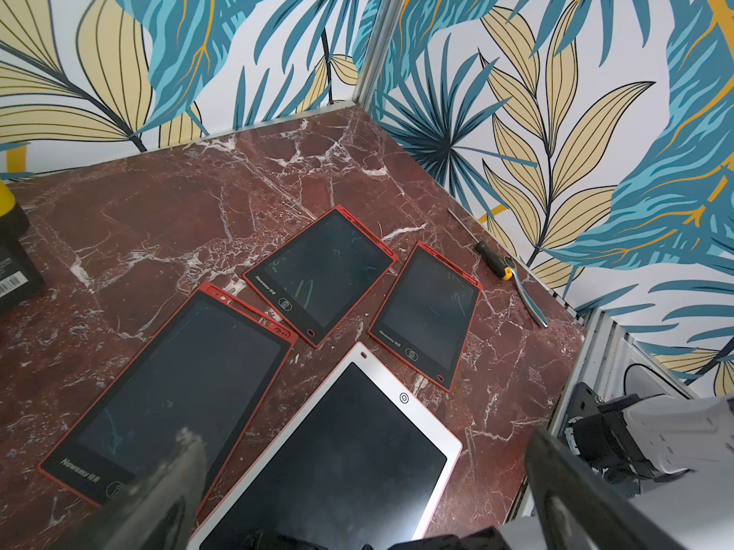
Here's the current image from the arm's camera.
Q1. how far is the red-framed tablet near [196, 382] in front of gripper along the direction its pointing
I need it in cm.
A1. 20.5 centimetres

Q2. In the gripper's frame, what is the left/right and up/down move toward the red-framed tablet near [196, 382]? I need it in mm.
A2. 189 millimetres to the left and 192 millimetres down

